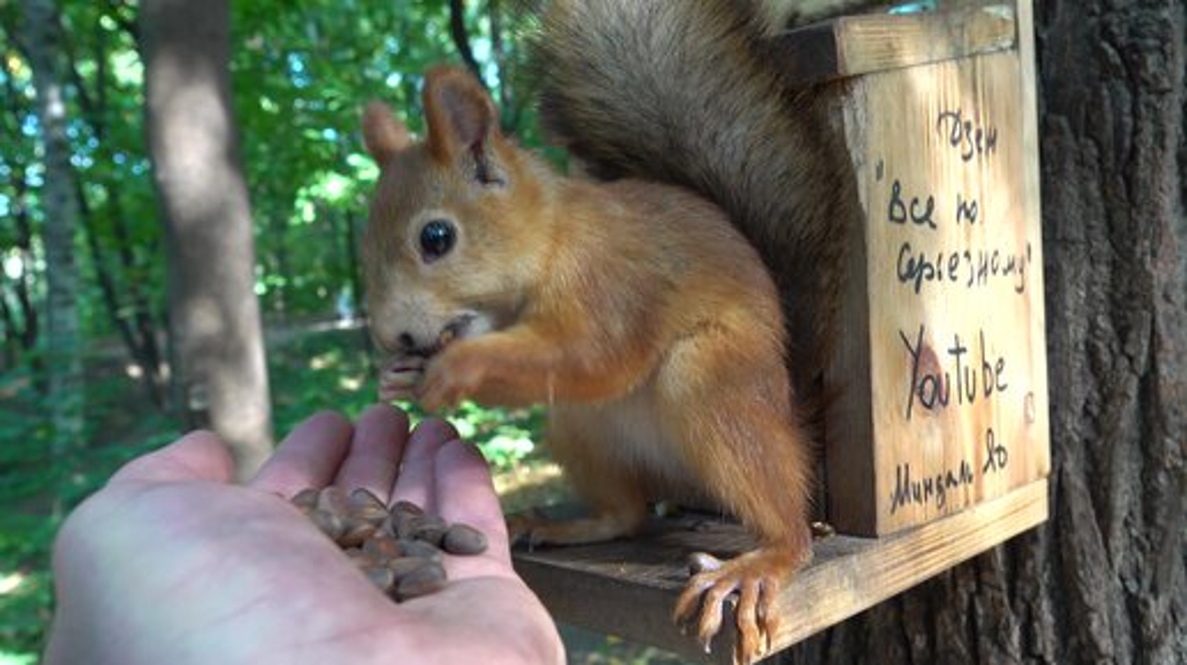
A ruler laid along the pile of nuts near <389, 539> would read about 61 mm.
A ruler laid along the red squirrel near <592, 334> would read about 212 mm.
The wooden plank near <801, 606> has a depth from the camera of 451 mm.
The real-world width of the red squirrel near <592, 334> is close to 117 mm.
